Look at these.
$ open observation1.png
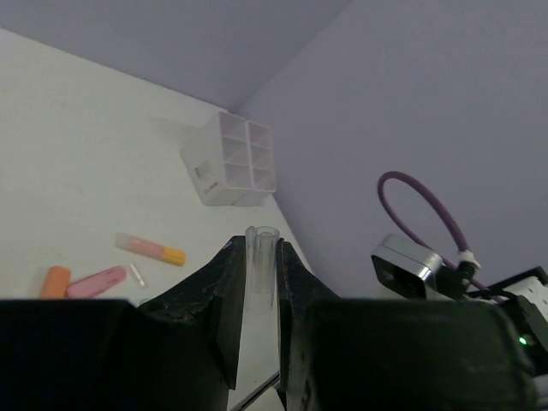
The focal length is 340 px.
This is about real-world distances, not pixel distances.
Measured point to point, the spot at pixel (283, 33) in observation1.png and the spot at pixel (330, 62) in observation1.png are 14 centimeters apart.
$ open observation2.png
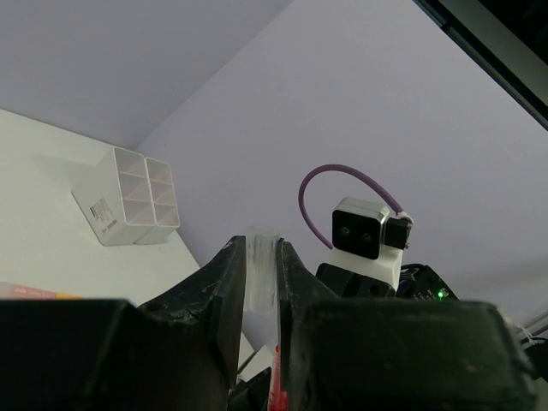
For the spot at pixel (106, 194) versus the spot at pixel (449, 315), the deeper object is the spot at pixel (106, 194).
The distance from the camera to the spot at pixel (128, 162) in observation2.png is 71 centimeters.
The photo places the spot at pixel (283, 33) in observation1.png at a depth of 86 centimeters.
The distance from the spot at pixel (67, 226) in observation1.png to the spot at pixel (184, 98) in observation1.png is 54 centimeters.
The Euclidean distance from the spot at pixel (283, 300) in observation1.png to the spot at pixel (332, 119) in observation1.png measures 88 centimeters.
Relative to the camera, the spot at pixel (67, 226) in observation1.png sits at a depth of 45 centimeters.
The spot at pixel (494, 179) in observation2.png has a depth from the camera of 75 centimeters.
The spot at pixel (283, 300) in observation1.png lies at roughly 8 centimeters from the camera.
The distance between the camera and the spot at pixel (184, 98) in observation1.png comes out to 88 centimeters.
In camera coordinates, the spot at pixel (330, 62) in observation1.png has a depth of 90 centimeters.
